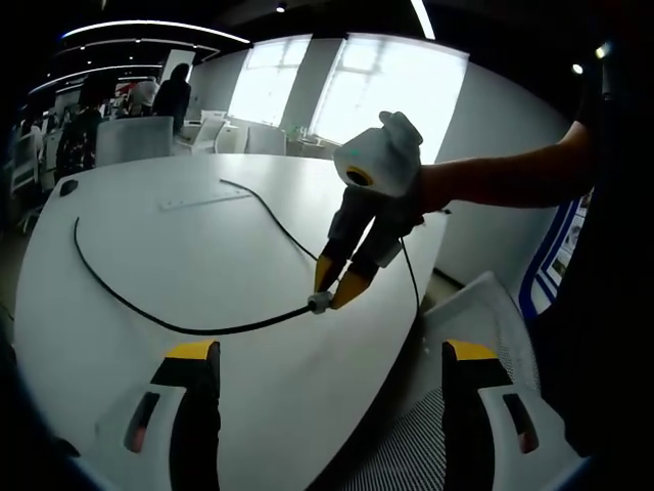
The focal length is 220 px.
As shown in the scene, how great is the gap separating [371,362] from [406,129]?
0.291 metres

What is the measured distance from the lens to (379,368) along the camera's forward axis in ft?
0.881

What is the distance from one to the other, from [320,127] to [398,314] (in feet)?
10.146

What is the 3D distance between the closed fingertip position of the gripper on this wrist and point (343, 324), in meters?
0.221

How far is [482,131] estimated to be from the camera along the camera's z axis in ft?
5.215

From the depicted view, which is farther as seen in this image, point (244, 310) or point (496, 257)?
point (496, 257)

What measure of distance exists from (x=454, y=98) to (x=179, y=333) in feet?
9.206

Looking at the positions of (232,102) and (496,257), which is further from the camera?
(232,102)

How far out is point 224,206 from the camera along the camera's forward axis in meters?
0.530

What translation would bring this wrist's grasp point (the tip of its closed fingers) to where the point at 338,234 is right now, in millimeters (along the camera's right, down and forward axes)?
(5, -72, 123)

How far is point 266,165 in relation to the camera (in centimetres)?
107.3

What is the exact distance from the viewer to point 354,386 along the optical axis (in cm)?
23.5

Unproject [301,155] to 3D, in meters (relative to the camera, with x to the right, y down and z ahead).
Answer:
(-0.368, -1.159, 2.560)

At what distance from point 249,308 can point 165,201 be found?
1.389 ft

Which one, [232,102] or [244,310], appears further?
[232,102]

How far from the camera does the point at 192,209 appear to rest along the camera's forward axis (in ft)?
1.524

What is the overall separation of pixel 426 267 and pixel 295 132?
3.055 metres

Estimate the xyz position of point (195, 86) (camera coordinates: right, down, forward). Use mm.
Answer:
(-4216, -5013, 4316)

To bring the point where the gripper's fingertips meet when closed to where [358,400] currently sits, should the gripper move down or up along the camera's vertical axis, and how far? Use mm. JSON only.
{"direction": "down", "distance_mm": 131}

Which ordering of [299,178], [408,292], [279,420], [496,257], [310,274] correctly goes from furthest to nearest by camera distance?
[496,257], [299,178], [408,292], [310,274], [279,420]

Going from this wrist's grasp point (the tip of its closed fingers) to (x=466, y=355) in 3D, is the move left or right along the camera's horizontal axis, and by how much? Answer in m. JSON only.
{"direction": "right", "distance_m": 0.062}

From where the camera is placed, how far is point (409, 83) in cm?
194.1

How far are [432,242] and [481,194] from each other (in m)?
0.655

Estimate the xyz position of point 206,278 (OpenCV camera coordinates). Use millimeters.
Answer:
(-201, 51, 307)

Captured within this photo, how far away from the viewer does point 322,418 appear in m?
0.185

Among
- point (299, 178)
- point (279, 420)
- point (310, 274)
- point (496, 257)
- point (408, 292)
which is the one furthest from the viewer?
point (496, 257)

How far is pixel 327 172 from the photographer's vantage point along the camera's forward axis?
4.504 ft
